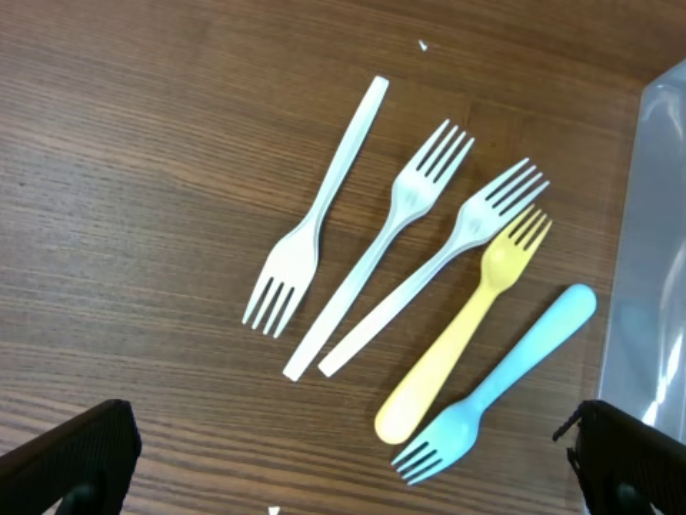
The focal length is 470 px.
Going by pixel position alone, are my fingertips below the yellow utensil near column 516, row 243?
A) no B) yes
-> B) yes
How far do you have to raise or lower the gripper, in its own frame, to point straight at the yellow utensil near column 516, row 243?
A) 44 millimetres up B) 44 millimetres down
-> B) 44 millimetres down
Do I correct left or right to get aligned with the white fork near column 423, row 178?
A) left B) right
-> B) right
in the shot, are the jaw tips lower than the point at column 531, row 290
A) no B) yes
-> B) yes
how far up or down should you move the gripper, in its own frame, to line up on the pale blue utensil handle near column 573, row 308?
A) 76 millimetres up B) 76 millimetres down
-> B) 76 millimetres down
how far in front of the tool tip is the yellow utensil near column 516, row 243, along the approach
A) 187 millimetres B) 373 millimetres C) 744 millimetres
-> A) 187 millimetres
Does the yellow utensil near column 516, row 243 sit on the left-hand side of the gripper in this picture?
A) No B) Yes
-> A) No
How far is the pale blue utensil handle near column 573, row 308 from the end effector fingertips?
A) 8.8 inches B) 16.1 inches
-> A) 8.8 inches
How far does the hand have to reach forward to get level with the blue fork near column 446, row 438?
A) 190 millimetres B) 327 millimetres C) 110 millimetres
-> C) 110 millimetres
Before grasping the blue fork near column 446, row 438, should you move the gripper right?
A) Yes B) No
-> A) Yes
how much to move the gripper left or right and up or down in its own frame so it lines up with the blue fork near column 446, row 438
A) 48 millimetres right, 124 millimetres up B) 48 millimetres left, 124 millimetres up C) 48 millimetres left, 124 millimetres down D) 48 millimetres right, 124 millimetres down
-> D) 48 millimetres right, 124 millimetres down
